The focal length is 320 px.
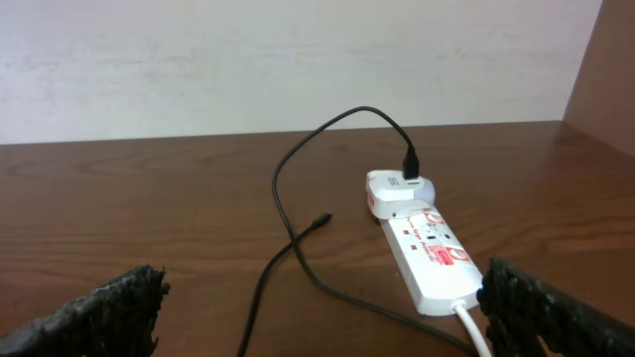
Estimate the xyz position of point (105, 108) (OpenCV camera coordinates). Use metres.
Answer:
(-0.368, -0.120, 0.562)

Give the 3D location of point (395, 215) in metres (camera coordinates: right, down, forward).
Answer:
(0.091, 0.044, 0.363)

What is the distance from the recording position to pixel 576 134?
22.68 inches

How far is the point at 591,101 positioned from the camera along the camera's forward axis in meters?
0.582

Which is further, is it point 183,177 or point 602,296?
point 183,177

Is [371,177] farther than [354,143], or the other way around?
[354,143]

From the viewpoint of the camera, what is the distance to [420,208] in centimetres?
36.3

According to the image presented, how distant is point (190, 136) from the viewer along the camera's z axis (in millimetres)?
602

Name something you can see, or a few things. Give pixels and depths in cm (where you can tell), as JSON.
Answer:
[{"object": "cable", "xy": [284, 216]}, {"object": "socket", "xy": [429, 253], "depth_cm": 30.6}]

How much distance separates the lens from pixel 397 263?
32.5 cm

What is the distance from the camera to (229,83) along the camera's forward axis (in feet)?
1.832

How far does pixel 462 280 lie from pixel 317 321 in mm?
131

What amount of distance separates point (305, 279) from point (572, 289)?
246 millimetres

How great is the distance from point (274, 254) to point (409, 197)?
0.161m

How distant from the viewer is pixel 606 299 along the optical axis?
0.279m

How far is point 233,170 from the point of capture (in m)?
0.500

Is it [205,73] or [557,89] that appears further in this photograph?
[557,89]

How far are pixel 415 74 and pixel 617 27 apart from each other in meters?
0.327
